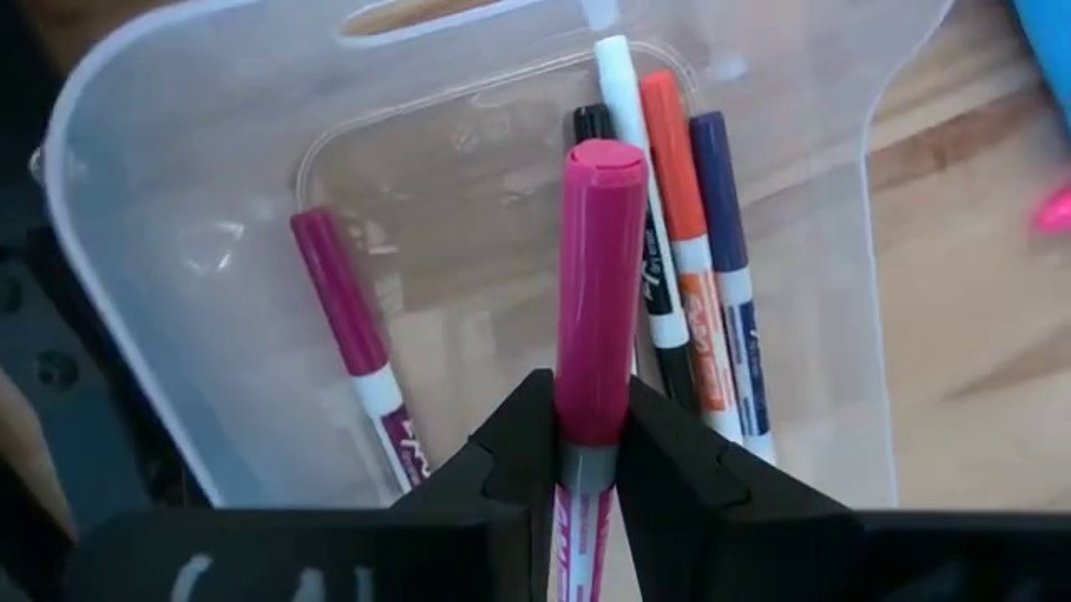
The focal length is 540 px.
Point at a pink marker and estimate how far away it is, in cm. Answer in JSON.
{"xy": [604, 203], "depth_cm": 6.8}
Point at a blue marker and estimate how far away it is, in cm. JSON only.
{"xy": [708, 124], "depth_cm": 15.2}
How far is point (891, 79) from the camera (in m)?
0.171
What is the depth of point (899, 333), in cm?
19.9
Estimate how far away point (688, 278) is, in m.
0.162
